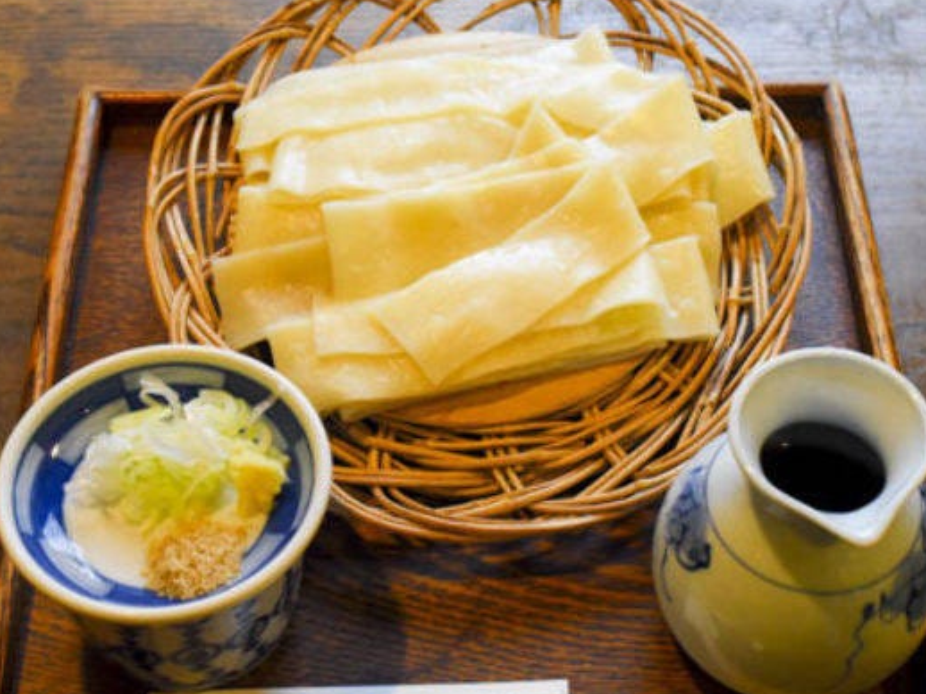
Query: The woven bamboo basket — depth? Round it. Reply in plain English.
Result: Close to 22in.
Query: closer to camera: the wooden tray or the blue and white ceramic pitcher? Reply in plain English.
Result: Should be the blue and white ceramic pitcher.
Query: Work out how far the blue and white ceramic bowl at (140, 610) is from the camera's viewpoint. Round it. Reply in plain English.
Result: 19in.
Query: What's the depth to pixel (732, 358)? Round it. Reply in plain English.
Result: Around 23in.
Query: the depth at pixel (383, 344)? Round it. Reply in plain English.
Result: That's 22in.
